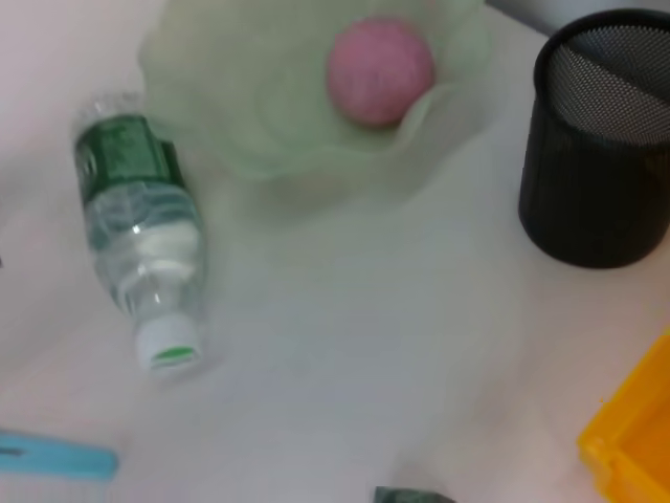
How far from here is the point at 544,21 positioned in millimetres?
447

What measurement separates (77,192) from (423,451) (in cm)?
28.0

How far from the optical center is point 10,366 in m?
0.363

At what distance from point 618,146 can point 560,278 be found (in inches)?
4.01

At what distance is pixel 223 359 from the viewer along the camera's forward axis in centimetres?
34.6

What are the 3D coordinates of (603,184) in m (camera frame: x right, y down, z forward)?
(0.115, -0.030, 0.281)

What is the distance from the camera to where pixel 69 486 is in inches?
12.69

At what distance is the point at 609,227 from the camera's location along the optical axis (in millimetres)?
307

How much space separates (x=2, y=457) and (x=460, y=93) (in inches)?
13.41

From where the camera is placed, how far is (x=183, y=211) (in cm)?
34.8

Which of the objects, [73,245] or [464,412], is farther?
[73,245]

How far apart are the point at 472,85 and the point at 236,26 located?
16.8 cm

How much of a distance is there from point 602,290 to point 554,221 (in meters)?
0.047

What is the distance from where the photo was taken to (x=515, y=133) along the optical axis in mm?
397

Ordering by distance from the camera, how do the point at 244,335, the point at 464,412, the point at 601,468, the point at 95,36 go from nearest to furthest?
the point at 601,468
the point at 464,412
the point at 244,335
the point at 95,36

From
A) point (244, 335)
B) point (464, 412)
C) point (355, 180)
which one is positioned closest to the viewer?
point (464, 412)

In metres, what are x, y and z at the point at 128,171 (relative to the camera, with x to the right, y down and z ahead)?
(-0.116, -0.044, 0.348)

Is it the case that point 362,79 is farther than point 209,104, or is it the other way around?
point 209,104

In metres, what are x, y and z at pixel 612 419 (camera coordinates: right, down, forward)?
(0.113, 0.069, 0.266)

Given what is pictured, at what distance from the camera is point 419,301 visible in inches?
13.66

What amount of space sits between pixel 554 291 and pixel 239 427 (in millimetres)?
179

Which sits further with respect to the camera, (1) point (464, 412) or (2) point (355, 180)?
(2) point (355, 180)

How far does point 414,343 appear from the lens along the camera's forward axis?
335mm
